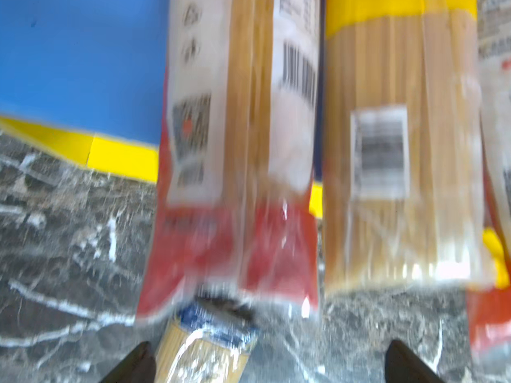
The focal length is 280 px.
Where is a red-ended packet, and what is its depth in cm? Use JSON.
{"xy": [233, 222], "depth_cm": 10.5}
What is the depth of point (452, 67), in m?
0.12
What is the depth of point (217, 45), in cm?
11.5
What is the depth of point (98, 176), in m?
0.27
